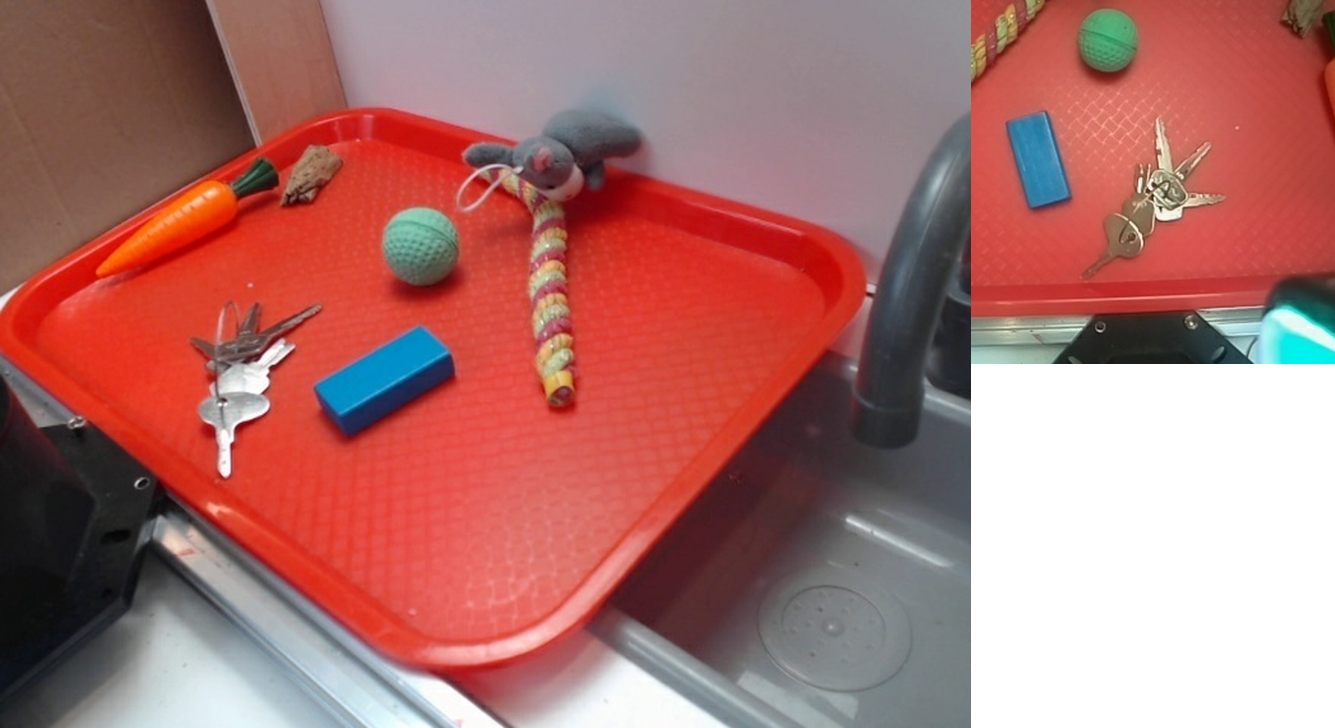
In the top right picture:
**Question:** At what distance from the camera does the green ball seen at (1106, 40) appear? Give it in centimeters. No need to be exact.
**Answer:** Approximately 29 cm.

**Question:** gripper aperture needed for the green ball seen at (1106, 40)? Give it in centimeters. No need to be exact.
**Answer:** roughly 4 cm

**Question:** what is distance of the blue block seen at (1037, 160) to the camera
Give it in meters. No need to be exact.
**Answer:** Close to 0.30 m.

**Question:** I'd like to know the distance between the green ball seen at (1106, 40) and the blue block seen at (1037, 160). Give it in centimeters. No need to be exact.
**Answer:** It comes to 10 cm.

